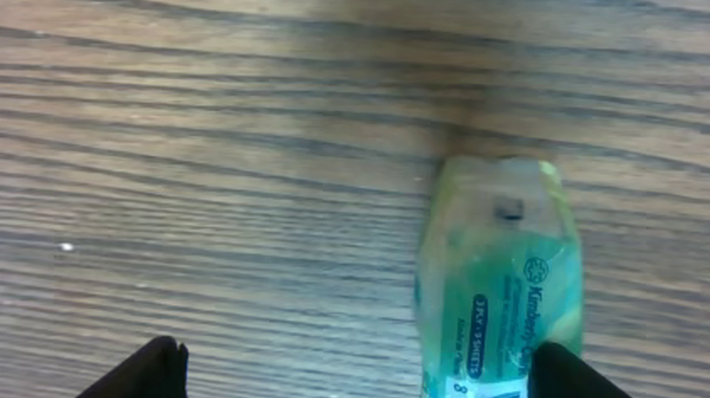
Between the surface at (x=682, y=157) and the surface at (x=286, y=306), the nearer to the camera turns out to be the surface at (x=682, y=157).
The real-world distance between the surface at (x=169, y=244) and the surface at (x=182, y=96) is approximately 4.3 cm.
With the surface at (x=594, y=39) set to zero depth, the surface at (x=280, y=197) sits at 2.5 cm.
The range from the camera to the surface at (x=182, y=96) is 14.4 cm.
Taking depth into account, the surface at (x=280, y=197) and the surface at (x=249, y=145) are 1.6 cm apart.
The z-distance from the camera to the surface at (x=249, y=145) is 14.5 cm.
The distance from the camera to the surface at (x=169, y=244) is 15.9 cm.
